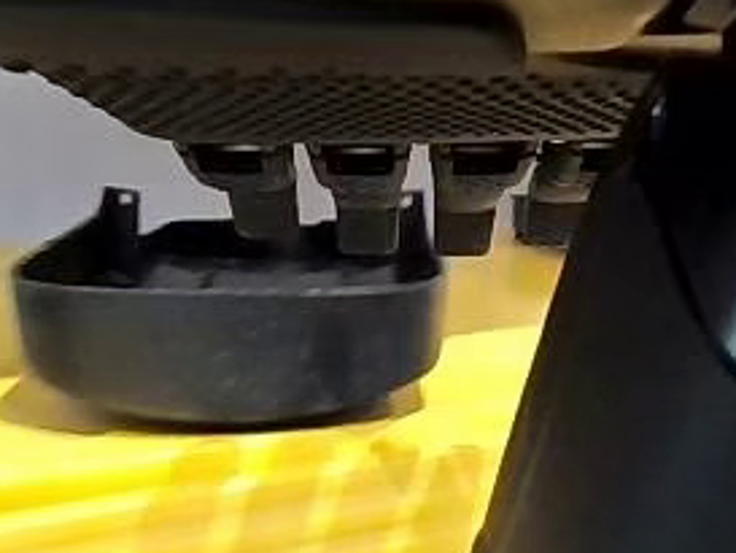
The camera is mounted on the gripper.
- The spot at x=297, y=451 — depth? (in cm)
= 21.7
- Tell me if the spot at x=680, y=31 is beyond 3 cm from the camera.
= yes
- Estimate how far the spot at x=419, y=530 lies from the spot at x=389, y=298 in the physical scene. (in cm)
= 6.6
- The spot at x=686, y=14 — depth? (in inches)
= 2.6
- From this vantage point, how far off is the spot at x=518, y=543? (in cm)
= 8.2
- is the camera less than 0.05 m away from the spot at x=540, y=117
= no
